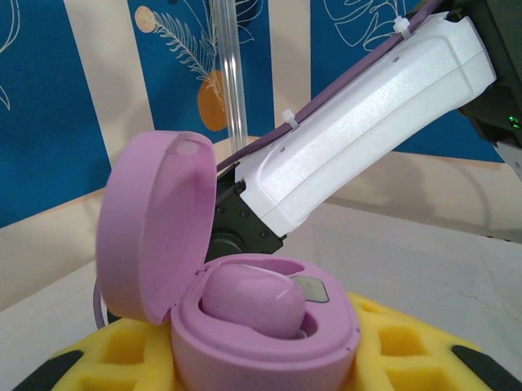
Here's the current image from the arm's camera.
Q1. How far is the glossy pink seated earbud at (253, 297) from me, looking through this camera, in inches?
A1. It's roughly 2.3 inches from the lens.

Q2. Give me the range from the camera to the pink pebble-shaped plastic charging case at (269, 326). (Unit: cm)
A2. The pink pebble-shaped plastic charging case at (269, 326) sits about 5.7 centimetres away.

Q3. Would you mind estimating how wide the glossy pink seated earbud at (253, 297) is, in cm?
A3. Around 1.1 centimetres across.

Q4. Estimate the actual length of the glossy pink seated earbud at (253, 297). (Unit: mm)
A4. About 20 millimetres.

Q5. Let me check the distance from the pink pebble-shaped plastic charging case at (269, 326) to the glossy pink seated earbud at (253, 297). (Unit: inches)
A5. Somewhere around 0.2 inches.

